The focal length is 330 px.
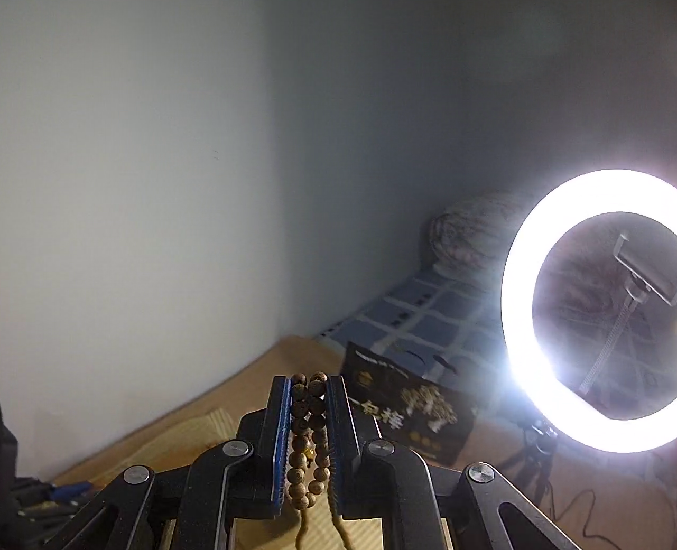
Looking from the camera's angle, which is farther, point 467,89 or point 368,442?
point 467,89

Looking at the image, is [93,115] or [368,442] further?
[93,115]

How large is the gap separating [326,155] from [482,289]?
0.708 meters

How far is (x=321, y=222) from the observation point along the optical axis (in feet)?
2.369

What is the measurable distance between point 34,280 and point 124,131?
24.3 cm

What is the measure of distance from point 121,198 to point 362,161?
0.567 meters

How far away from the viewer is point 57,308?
33.0 centimetres

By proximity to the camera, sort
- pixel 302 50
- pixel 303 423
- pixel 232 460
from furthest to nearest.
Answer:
1. pixel 302 50
2. pixel 303 423
3. pixel 232 460

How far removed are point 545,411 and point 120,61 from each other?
0.685 m

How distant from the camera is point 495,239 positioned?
3.181 feet

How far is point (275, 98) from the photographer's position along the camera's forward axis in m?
0.533

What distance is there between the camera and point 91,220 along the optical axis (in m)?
0.350

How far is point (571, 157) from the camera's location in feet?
3.150

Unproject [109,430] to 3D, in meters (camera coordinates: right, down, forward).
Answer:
(-0.401, 0.269, 0.419)

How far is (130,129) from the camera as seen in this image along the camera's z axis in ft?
1.172

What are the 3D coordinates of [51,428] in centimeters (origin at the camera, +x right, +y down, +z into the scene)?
(-46.3, 24.2, 32.8)

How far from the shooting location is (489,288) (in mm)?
1031
